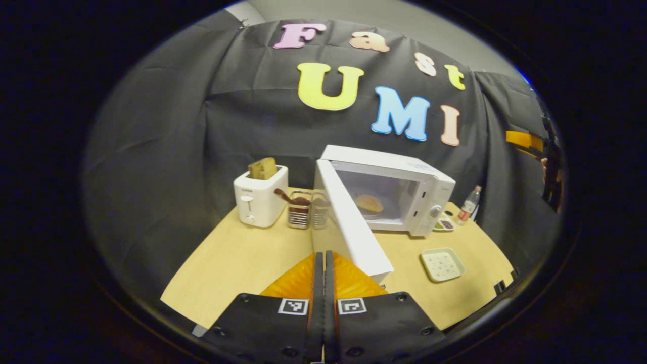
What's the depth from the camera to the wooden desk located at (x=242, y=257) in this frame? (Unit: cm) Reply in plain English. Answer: The wooden desk located at (x=242, y=257) sits 36.4 centimetres from the camera.
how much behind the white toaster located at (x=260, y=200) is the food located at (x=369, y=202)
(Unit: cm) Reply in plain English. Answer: The extra depth of the food located at (x=369, y=202) over the white toaster located at (x=260, y=200) is 16.6 centimetres.
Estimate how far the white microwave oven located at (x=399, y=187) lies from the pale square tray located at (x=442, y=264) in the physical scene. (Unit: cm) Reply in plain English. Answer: Measured in 3D, the distance from the pale square tray located at (x=442, y=264) to the white microwave oven located at (x=399, y=187) is 40.1 centimetres.
